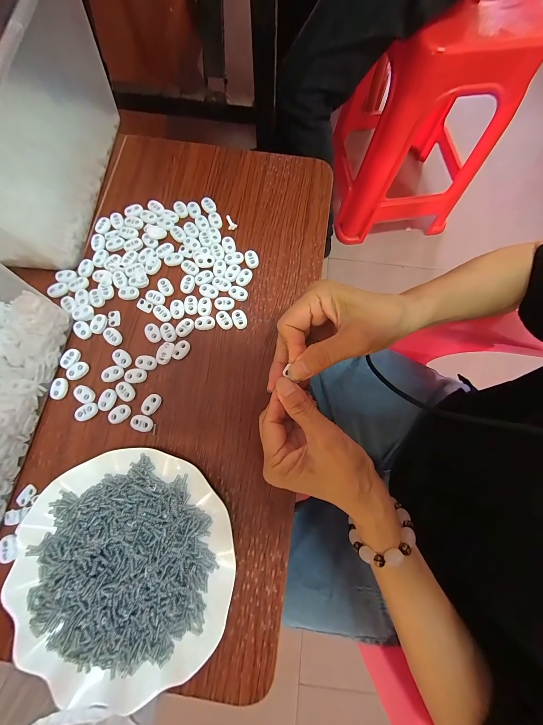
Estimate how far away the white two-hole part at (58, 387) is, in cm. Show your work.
Endpoints: (58, 377), (58, 400)
True span ≈ 2.4 cm
Span in pixels = 400 - 377 = 23 px
Focal length ≈ 260 px
Distance = focal length × true span / span in pixels = 260 × 2.4 / 23 = 27.1 cm
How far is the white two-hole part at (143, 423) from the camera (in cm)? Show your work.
Endpoints: (129, 423), (153, 423)
True span ≈ 2.5 cm
Span in pixels = 153 - 129 = 24 px
Distance = focal length × true span / span in pixels = 260 × 2.5 / 24 = 27.1 cm
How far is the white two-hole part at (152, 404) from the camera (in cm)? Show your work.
Endpoints: (157, 394), (144, 415)
True span ≈ 2.5 cm
Span in pixels = √((157 - 144)² + (415 - 394)²) = 25 px
Distance = focal length × true span / span in pixels = 260 × 2.5 / 25 = 26.0 cm
